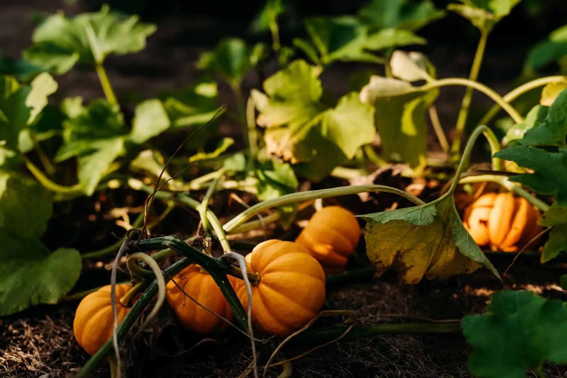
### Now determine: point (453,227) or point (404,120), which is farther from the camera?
Looks like point (404,120).

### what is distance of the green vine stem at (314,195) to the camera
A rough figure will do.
Approximately 73cm.

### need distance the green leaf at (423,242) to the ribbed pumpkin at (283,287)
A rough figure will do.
Close to 14cm.

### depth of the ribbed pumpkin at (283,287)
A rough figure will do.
Maybe 69cm.

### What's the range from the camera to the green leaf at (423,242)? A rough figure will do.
Roughly 72cm from the viewpoint.

